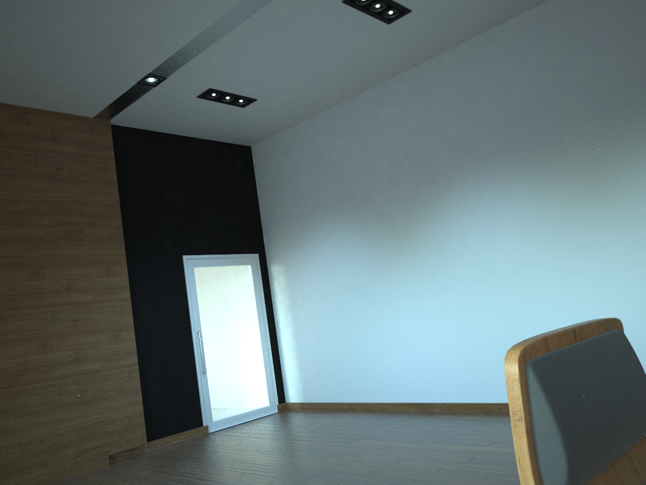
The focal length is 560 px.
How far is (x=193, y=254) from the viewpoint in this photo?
6.95 metres

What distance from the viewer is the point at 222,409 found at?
692 cm

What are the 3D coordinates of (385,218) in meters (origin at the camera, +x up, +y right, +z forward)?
(0.56, 0.72, 6.38)

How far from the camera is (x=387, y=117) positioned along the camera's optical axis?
631 centimetres

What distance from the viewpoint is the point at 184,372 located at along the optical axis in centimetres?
660

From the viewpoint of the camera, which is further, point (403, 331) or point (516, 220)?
point (403, 331)

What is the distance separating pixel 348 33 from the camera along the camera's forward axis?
5.12 metres

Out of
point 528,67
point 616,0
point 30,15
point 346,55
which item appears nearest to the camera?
point 30,15

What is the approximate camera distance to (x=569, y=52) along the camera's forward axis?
494cm

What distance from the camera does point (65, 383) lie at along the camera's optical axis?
18.1ft

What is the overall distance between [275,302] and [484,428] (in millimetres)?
3583

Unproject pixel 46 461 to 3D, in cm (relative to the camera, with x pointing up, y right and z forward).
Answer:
(-182, -261, 528)

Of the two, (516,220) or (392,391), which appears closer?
(516,220)

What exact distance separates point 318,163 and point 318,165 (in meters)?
0.02

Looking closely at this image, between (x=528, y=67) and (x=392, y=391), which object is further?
(x=392, y=391)

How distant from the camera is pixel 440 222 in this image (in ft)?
19.3

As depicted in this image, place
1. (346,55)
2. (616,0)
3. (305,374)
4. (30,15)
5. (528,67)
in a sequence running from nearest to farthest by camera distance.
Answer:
(30,15), (616,0), (528,67), (346,55), (305,374)

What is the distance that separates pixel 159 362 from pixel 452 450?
352 cm

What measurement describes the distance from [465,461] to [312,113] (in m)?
4.61

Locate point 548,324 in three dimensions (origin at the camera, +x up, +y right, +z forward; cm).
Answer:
(-52, 208, 516)

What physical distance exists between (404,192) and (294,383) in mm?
3009

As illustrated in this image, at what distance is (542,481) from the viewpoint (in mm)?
703

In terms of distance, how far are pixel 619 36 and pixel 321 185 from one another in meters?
3.56
